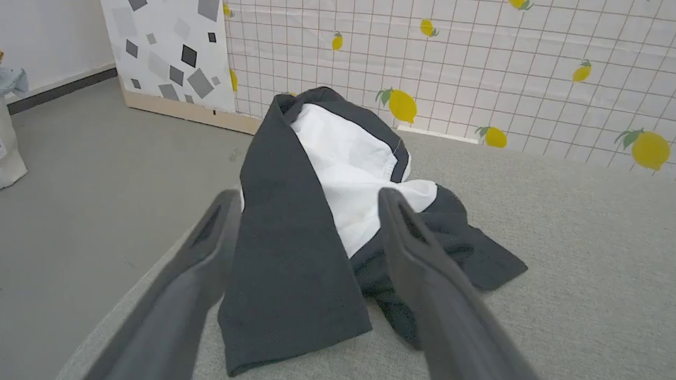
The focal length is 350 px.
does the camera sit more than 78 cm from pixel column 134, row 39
Yes.
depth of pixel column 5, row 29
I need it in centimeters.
119.8 cm.
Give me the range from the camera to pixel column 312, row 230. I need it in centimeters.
27.3 cm.
